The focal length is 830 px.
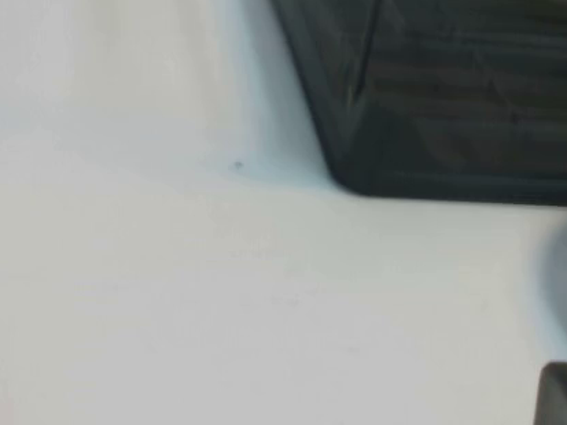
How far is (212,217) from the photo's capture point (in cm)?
33.5

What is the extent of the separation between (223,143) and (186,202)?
5.0cm

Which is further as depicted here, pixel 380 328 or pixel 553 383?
pixel 380 328

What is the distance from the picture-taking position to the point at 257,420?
259mm

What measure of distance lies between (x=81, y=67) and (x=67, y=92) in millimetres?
26

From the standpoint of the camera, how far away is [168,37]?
45.4cm

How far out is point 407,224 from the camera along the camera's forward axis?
1.148 ft

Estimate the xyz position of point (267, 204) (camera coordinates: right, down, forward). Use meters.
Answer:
(-0.007, -0.003, 0.348)

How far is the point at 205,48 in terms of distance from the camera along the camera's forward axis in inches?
17.74

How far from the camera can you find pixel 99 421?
0.249 metres

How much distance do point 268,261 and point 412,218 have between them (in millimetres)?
71

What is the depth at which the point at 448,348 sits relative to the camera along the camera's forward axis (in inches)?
11.68

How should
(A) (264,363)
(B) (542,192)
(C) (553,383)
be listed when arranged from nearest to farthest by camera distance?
(C) (553,383) → (A) (264,363) → (B) (542,192)

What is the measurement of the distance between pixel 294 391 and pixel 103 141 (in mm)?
154

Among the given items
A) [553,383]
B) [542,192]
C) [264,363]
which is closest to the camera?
[553,383]

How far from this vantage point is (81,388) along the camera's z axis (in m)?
0.257

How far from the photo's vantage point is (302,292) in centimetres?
30.9

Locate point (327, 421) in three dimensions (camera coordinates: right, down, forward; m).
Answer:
(0.014, 0.067, 0.264)

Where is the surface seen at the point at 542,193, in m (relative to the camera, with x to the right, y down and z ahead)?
(0.119, -0.008, 0.384)

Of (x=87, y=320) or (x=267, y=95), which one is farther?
(x=267, y=95)

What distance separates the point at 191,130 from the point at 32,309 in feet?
0.435

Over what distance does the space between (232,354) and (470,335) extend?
89mm
